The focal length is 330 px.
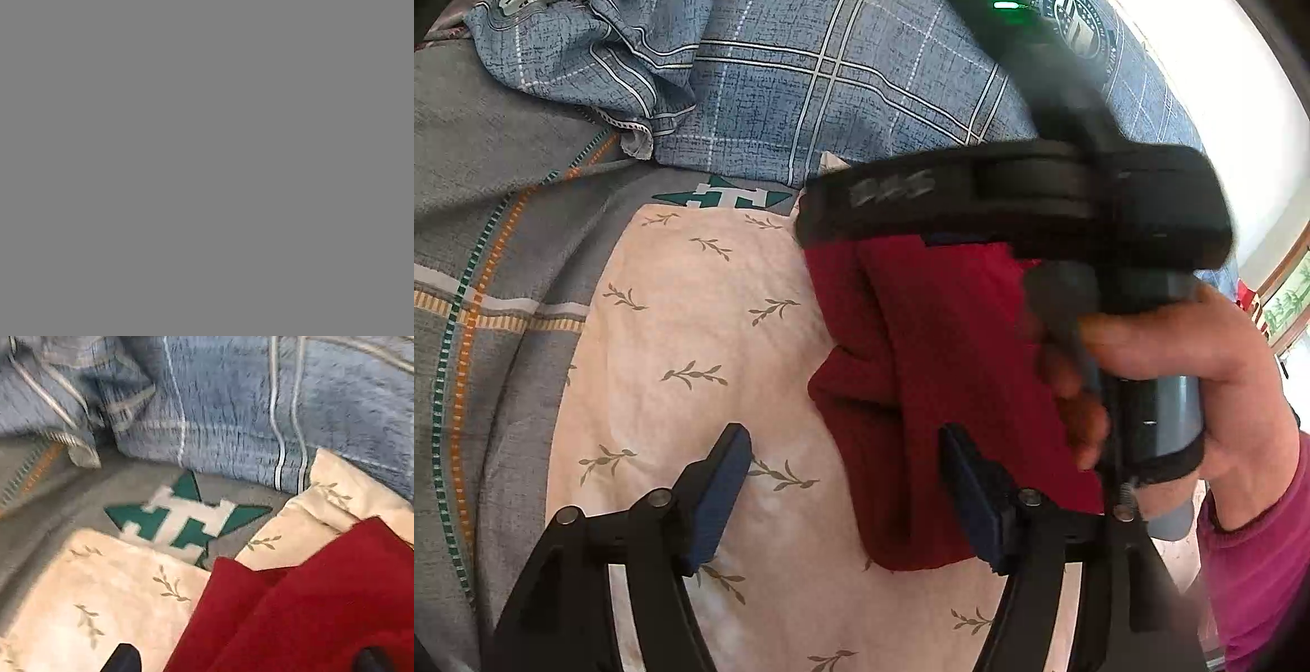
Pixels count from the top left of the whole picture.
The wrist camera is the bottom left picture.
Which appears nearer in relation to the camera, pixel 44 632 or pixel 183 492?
pixel 44 632

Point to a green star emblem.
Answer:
(185, 522)

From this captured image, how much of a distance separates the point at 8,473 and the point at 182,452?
0.122 meters

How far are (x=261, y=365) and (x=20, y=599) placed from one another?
0.194 meters

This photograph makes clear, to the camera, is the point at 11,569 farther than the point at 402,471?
Yes

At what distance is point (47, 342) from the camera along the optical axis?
0.180 meters

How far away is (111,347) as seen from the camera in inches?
7.14

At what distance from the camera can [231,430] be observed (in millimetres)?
213

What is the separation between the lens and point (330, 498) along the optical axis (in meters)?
0.167

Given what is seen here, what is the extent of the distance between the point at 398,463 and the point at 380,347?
0.200 feet

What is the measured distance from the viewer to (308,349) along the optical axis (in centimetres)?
14.3

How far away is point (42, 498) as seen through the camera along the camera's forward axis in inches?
8.14

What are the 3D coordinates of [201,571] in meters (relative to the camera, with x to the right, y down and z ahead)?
(-0.003, 0.033, 0.162)

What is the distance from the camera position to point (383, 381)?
0.425ft

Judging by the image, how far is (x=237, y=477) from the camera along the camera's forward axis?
8.60 inches

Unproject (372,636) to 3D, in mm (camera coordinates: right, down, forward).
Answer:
(63, 50, 108)

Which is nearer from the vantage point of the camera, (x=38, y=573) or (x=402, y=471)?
(x=402, y=471)

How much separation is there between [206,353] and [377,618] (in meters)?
0.163
